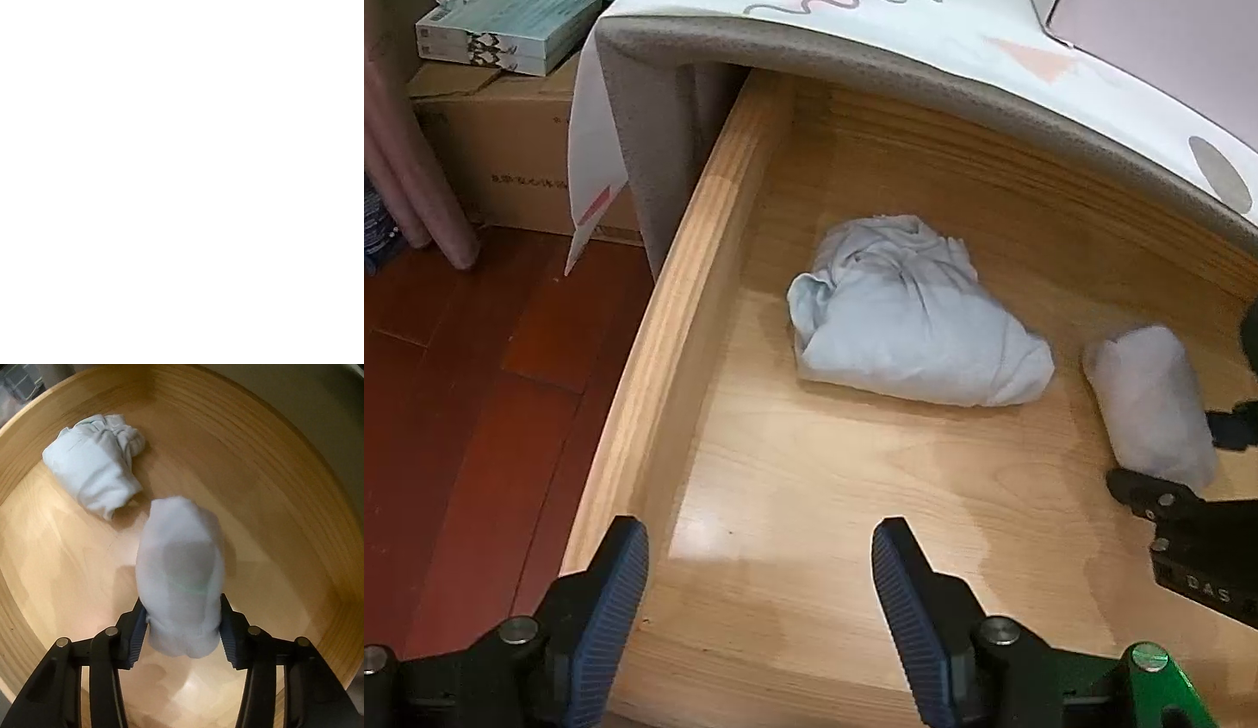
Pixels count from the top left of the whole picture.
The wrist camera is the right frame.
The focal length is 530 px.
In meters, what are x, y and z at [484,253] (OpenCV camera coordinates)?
(-0.409, -0.146, 0.570)

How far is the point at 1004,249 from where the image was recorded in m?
0.27

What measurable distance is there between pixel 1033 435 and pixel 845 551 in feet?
0.35

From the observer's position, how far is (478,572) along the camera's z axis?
17.18 inches

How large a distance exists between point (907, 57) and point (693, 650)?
0.21m

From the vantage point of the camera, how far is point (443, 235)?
47.0 centimetres

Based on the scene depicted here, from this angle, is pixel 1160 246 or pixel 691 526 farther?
pixel 1160 246

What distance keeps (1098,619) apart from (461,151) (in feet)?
2.18

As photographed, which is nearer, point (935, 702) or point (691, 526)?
point (935, 702)

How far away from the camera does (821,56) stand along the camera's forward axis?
124 millimetres

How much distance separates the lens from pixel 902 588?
0.09 m

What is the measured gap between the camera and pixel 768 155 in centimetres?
22.7

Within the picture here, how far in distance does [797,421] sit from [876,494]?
0.05 meters

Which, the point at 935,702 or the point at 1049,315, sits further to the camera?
the point at 1049,315

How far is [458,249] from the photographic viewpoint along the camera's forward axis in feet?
1.65

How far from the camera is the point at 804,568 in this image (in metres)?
0.20

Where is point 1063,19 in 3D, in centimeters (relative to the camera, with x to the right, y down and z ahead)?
(8.6, -11.3, 13.3)
